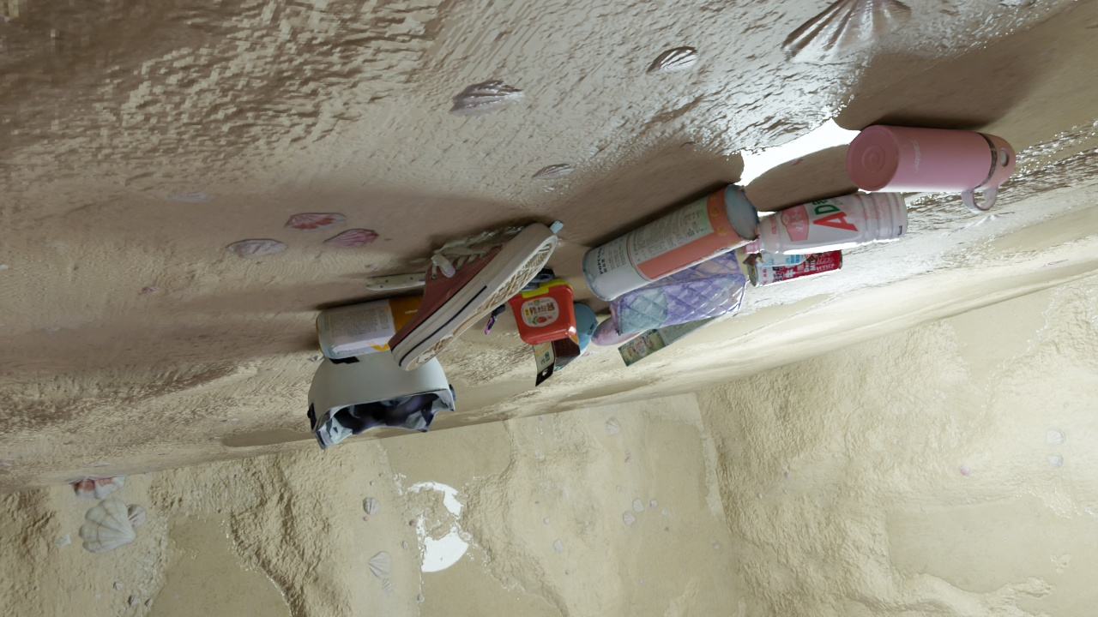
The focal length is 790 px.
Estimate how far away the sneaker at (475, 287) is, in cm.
88.9
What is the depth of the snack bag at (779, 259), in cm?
114.9
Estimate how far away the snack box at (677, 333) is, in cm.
145.8
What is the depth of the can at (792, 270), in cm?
120.3
